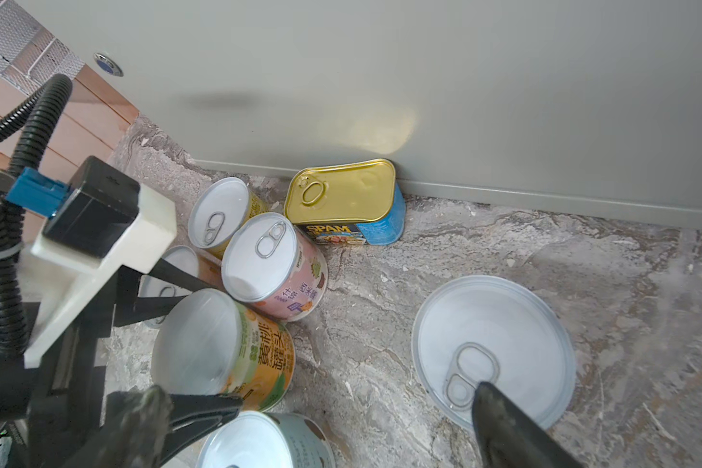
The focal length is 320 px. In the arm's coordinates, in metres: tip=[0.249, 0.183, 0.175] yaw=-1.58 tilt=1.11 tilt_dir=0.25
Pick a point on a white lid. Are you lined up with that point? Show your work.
White lid: pixel (485, 322)
Where the gripper would land if lowered vertically: (425, 424)
Gap right in the picture ≈ 0.052 m
Gap up in the picture ≈ 0.041 m
Picture right, in the arm's axes = (cos(yaw), sin(yaw)) = (cos(-1.58), sin(-1.58)) = (-0.009, -1.000)
Picture up, in the arm's axes = (-sin(yaw), cos(yaw)) = (1.000, -0.009)
Move = gap right × picture right + gap up × picture up = 0.052 × (-0.009, -1.000) + 0.041 × (1.000, -0.009) = (0.041, -0.052) m
New position = tip + move = (0.249, 0.183) + (0.041, -0.052) = (0.290, 0.131) m
Length of the move = √(0.041² + (-0.052)²) = 0.066 m
Lined up (within 0.02 m)? 0.066 ≥ 0.02, so no
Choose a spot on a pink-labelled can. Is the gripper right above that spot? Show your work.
Pink-labelled can: pixel (273, 270)
Where the gripper would land if lowered vertically: (425, 424)
Gap right in the picture ≈ -0.088 m
Gap up in the picture ≈ 0.099 m
Picture right, in the arm's axes = (cos(yaw), sin(yaw)) = (cos(-1.58), sin(-1.58)) = (-0.009, -1.000)
Picture up, in the arm's axes = (-sin(yaw), cos(yaw)) = (1.000, -0.009)
Move = gap right × picture right + gap up × picture up = -0.088 × (-0.009, -1.000) + 0.099 × (1.000, -0.009) = (0.100, 0.087) m
New position = tip + move = (0.249, 0.183) + (0.100, 0.087) = (0.349, 0.270) m
Length of the move = √(0.100² + 0.087²) = 0.133 m
Lined up (within 0.02 m)? 0.133 ≥ 0.02, so no
